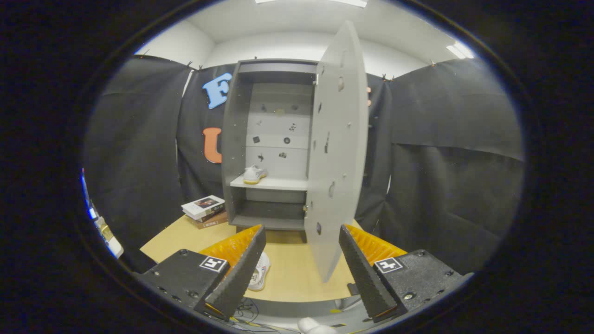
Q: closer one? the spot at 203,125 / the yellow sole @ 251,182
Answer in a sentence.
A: The nearer to the camera, of the spot at 203,125 and the yellow sole @ 251,182, is the yellow sole @ 251,182.
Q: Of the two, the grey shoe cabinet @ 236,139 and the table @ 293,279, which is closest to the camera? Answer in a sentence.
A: Between the grey shoe cabinet @ 236,139 and the table @ 293,279, the lens is nearest to the table.
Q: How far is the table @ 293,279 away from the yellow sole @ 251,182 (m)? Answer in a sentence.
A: The actual distance between the table @ 293,279 and the yellow sole @ 251,182 is close to 0.473 m.
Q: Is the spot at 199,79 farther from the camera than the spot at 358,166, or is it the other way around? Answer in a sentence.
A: Comparing the spot at 358,166 and the spot at 199,79, the more distant object is the spot at 199,79.
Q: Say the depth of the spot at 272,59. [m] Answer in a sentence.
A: Measured from the camera, the spot at 272,59 is 0.499 m away.
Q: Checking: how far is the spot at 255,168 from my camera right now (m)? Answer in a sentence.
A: The z-distance from the camera to the spot at 255,168 is 0.596 m.
